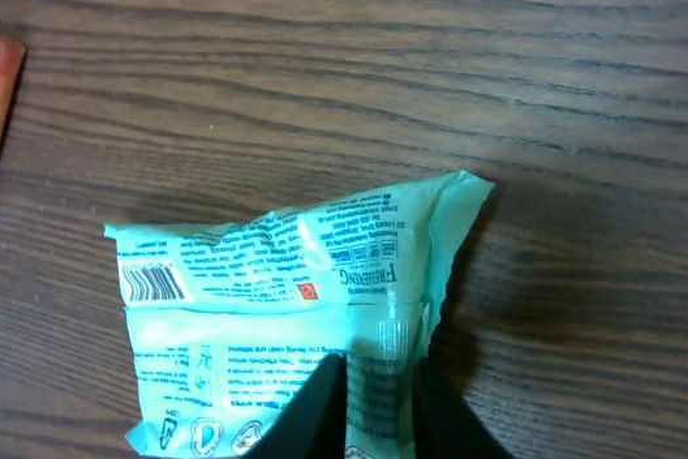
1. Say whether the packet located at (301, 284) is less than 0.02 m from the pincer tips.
no
